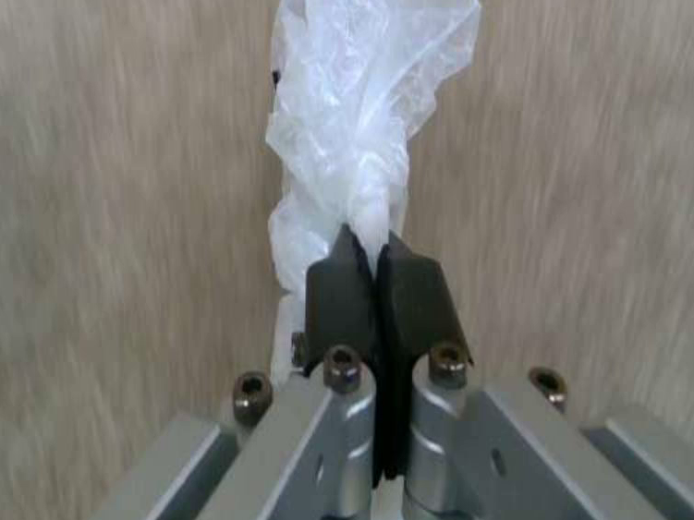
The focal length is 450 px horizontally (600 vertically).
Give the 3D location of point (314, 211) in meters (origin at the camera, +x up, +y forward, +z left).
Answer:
(0.012, 0.142, 0.010)

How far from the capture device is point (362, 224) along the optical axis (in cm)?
13.0

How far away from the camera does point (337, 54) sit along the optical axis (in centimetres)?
13.7

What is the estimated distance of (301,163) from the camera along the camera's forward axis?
5.46 inches

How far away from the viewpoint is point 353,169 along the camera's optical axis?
13.6 centimetres

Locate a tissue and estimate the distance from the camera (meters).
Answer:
(351,131), 0.137 meters

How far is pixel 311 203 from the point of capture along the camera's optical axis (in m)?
0.14

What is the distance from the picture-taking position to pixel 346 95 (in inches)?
5.39

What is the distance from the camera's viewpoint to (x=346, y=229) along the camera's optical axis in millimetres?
136

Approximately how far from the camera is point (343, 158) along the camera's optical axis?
0.14 metres
